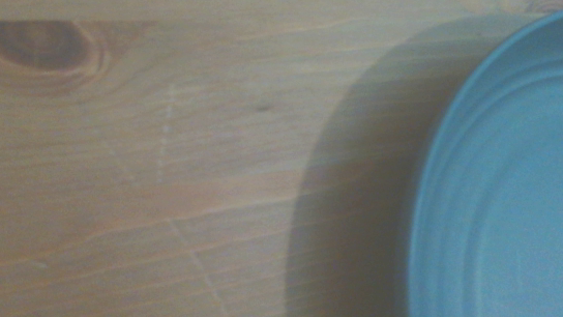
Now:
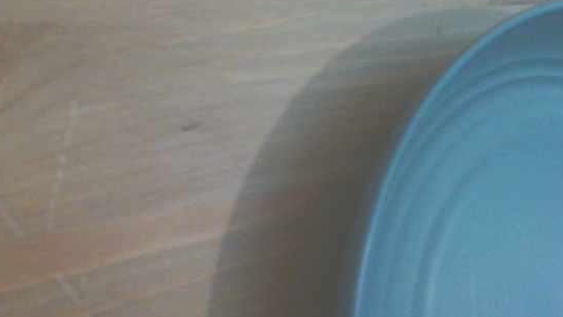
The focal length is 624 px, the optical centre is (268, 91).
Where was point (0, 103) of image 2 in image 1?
[116, 83]
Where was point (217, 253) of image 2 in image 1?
[290, 213]
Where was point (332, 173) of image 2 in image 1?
[388, 152]
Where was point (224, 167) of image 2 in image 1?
[293, 142]
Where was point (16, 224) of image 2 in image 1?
[129, 179]
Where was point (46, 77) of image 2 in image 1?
[150, 64]
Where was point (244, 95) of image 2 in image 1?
[309, 83]
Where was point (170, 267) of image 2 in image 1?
[251, 222]
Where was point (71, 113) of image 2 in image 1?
[170, 93]
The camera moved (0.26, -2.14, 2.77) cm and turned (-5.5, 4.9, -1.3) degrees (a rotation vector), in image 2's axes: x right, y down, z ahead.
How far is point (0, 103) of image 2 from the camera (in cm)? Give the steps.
Same point in image 1: (116, 83)
Lens distortion: small
With the camera's turn undone = (116, 83) rotated by (5.5, -4.9, 1.3) degrees = (58, 18)
Shift in y = 18 - 103 = -85 px
Pixels from centre = 18 - 91 = -73 px
Depth = (focal length * move down - pixels from centre * move ahead) / shift = (624 * (-2.14) - (-73) * 2.77) / (-85) = (-1335.36 - (-202.21)) / (-85) = -1133.15 / (-85) = 13.3 cm
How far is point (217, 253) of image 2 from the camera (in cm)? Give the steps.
Same point in image 1: (290, 213)
Lens distortion: small
With the camera's turn undone = (290, 213) rotated by (5.5, -4.9, 1.3) degrees = (235, 152)
Shift in y = 152 - 253 = -101 px
Pixels from centre = 152 - 91 = 61 px
Depth = (focal length * move down - pixels from centre * move ahead) / shift = (624 * (-2.14) - 61 * 2.77) / (-101) = (-1335.36 - 168.97) / (-101) = -1504.33 / (-101) = 14.9 cm
